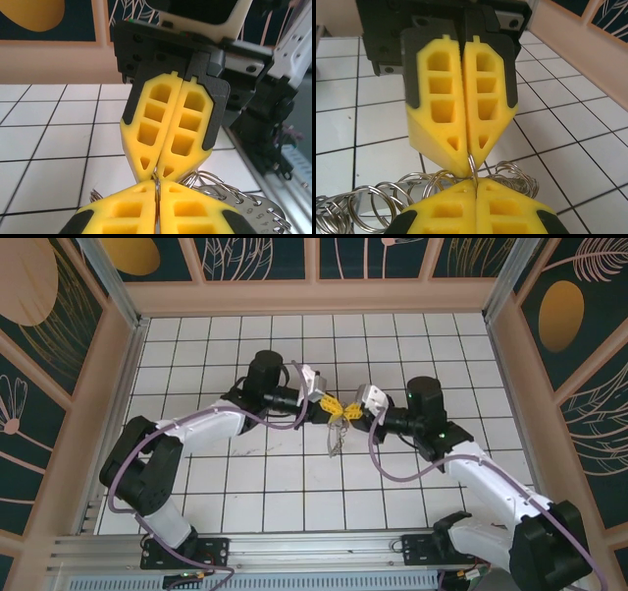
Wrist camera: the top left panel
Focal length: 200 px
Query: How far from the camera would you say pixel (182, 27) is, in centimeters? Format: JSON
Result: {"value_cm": 12.6}
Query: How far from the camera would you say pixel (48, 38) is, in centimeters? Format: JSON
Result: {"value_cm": 55.7}
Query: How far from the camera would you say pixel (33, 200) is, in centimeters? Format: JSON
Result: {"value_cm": 29.0}
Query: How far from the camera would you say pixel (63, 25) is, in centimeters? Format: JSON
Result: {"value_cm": 54.3}
